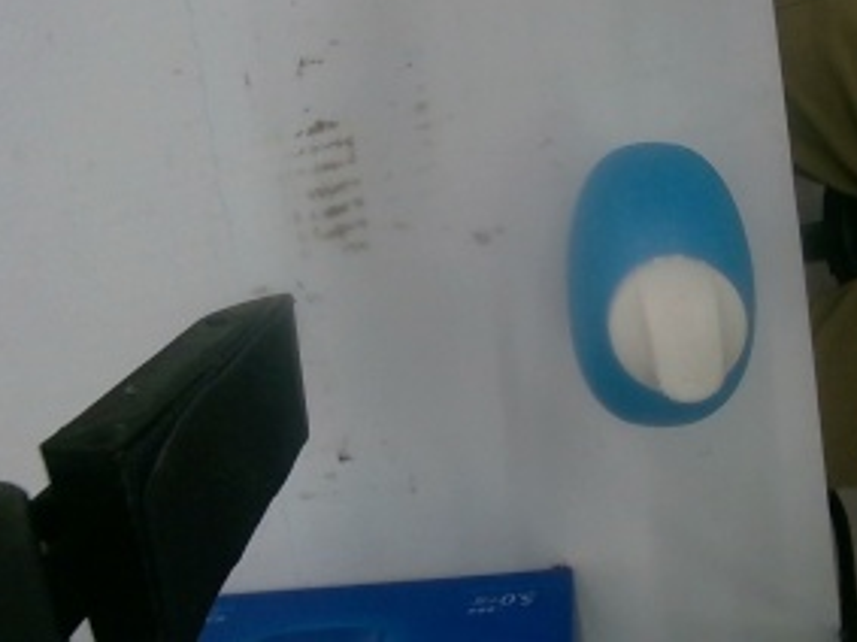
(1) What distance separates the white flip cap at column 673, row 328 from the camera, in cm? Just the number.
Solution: 15.0
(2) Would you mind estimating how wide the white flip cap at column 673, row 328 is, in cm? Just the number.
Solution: 3.2
